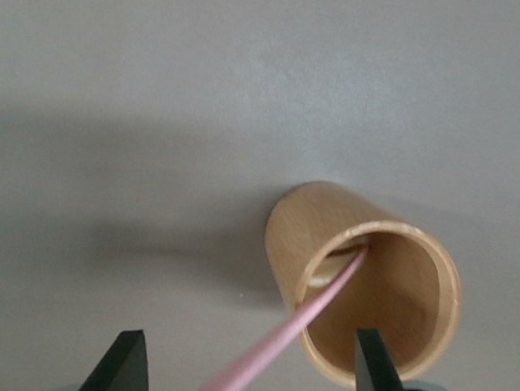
<question>If a tool sits on the left side of the orange-brown cup in the camera's view and pushes it sideways, will the orange-brown cup move away from the gripper?
A. no B. yes</question>
<answer>B.</answer>
<question>On which side of the orange-brown cup, right or left as the camera sees it, should a brace go so it doesn't tip when the gripper pulls it sideways?
A. right B. left</question>
<answer>B.</answer>
